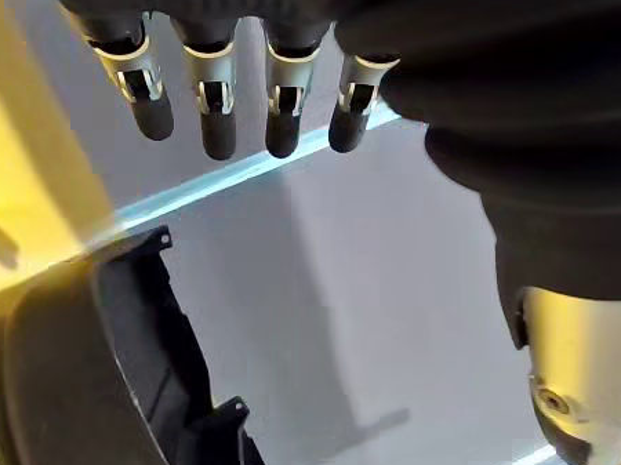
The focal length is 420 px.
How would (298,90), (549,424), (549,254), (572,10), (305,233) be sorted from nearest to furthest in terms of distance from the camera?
(572,10)
(549,254)
(298,90)
(549,424)
(305,233)

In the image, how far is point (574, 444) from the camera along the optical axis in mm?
202

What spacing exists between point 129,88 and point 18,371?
8.7 cm

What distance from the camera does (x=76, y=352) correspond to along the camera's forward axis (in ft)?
0.39

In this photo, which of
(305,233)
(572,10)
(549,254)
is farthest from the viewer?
(305,233)

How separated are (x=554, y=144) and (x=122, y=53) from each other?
108 mm

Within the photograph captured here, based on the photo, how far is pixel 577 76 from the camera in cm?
6.3

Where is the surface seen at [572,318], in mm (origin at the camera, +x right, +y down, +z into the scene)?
(77, 25, 128)

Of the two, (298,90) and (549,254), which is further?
(298,90)

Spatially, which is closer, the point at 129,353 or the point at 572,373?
the point at 572,373

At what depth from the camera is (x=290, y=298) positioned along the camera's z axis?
77.8 centimetres

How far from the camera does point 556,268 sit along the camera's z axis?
0.371 feet

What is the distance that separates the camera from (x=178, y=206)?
69.6 cm

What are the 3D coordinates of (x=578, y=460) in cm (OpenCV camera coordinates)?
(12.9, 10.9, 21.3)

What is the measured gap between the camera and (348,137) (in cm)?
19.7

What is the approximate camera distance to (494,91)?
0.07 meters

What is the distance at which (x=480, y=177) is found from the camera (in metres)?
0.09

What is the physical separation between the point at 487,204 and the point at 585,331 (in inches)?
2.26

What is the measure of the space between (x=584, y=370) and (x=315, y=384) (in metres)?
0.75

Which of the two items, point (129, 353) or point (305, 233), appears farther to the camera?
point (305, 233)

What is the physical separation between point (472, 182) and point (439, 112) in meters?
0.02

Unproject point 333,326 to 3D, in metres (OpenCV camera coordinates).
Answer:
(0.041, 0.178, 0.811)

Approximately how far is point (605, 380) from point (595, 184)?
0.330 ft
